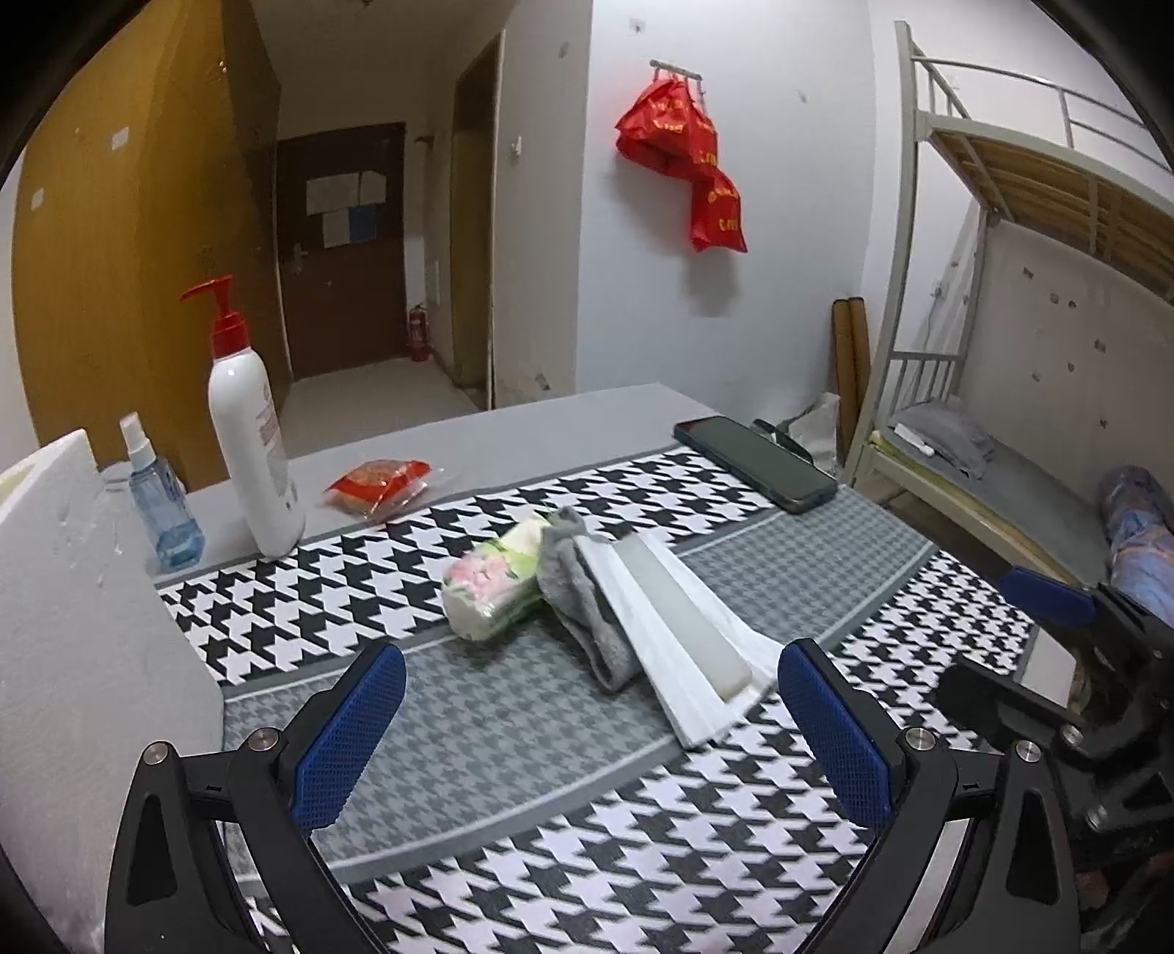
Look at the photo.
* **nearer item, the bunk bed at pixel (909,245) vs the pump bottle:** pump bottle
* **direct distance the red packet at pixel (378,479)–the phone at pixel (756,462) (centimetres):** 32
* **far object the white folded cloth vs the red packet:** red packet
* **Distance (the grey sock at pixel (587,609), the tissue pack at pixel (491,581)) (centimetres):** 5
